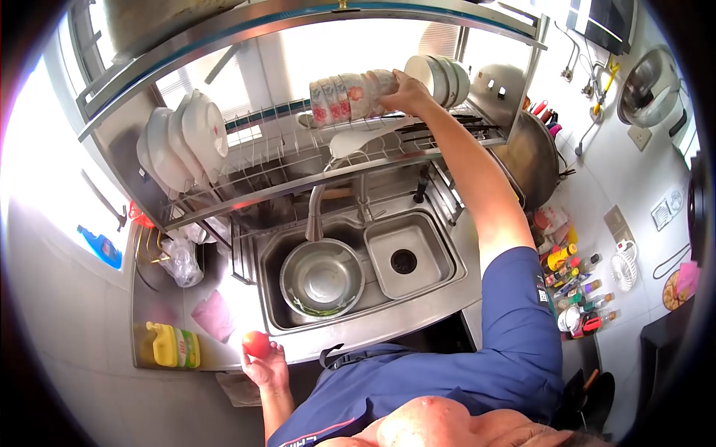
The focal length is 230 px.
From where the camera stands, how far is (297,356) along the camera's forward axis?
1.986 ft

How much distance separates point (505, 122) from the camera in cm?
45.9

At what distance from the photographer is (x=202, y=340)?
1.997 feet

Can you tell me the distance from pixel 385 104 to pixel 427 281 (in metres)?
0.703

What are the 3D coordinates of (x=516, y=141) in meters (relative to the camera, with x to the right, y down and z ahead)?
(0.568, -0.243, 0.643)

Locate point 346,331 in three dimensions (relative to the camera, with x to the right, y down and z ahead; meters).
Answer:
(-0.030, 0.382, 0.646)

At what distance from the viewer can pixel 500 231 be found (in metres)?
0.274

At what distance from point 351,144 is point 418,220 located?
1.992ft

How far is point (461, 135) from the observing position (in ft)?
1.071

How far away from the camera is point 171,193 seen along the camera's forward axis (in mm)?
341

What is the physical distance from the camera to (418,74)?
0.512 metres

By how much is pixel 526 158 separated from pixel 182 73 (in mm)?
1078

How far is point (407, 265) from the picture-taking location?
90.8 cm

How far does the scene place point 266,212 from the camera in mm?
655

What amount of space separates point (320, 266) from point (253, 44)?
0.847m

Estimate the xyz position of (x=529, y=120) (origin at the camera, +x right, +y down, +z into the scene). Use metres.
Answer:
(0.571, -0.294, 0.550)
